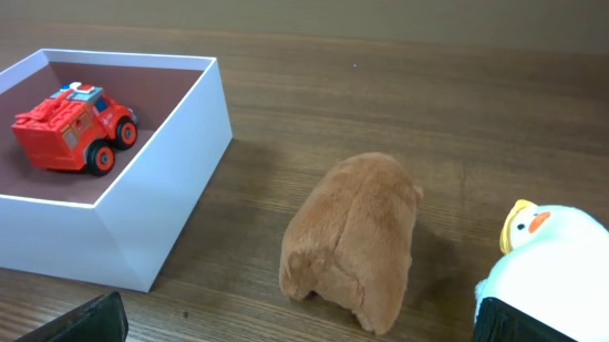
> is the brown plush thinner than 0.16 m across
yes
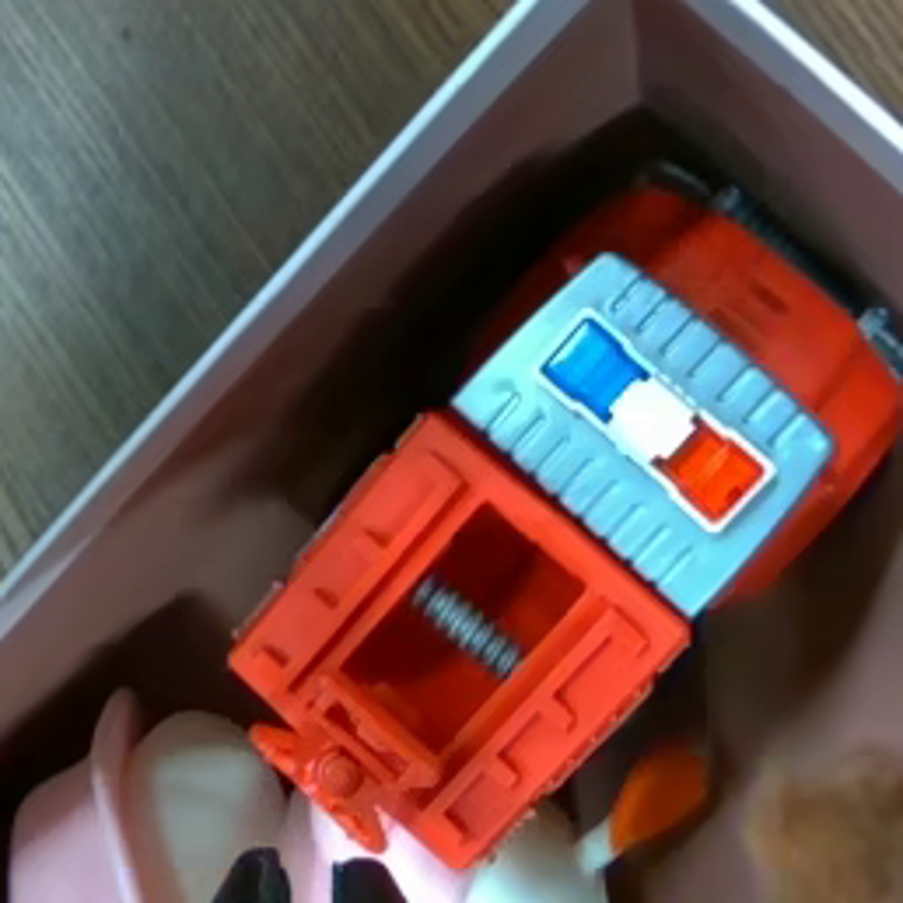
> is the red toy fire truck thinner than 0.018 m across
no
